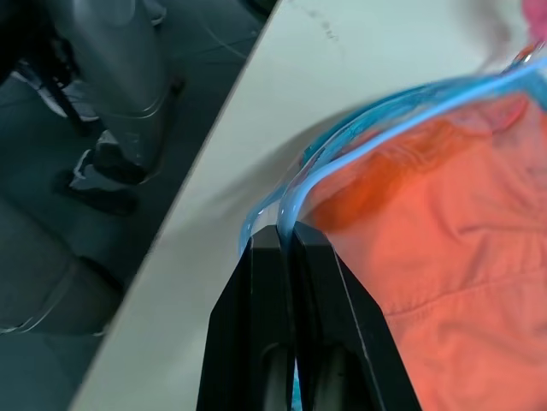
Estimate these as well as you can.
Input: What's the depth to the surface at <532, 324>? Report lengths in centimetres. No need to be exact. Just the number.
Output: 13
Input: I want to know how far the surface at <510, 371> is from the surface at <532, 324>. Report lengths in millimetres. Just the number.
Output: 22
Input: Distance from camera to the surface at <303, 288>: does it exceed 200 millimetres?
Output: No
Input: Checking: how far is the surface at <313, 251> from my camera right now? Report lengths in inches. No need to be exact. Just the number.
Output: 3
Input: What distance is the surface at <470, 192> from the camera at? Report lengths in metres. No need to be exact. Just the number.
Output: 0.15
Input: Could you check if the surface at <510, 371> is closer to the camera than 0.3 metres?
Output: Yes
